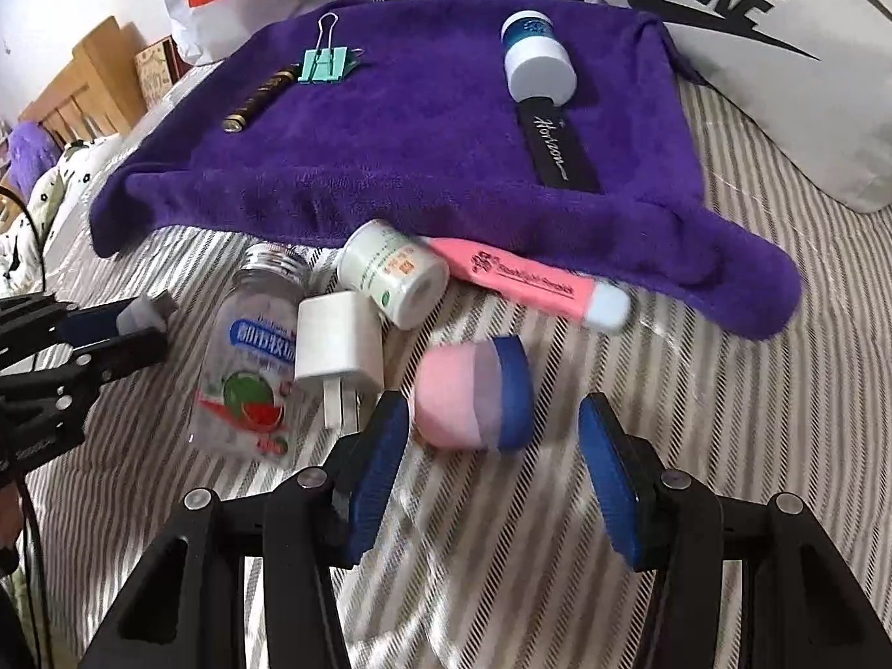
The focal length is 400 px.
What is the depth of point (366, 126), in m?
0.205
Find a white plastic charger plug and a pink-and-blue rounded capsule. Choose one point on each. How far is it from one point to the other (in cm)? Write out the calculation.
White plastic charger plug: pixel (338, 347), depth ≈ 11.7 cm
Pink-and-blue rounded capsule: pixel (476, 400), depth ≈ 11.4 cm
Offset across the image ≈ 4.5 cm
Depth offset = 11.7 - 11.4 = 0.3 cm
Straight-line distance = √(offset across the image² + depth offset²) = √(4.5² + 0.3²) = 4.5 cm
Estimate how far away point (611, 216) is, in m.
0.122
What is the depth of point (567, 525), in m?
0.109
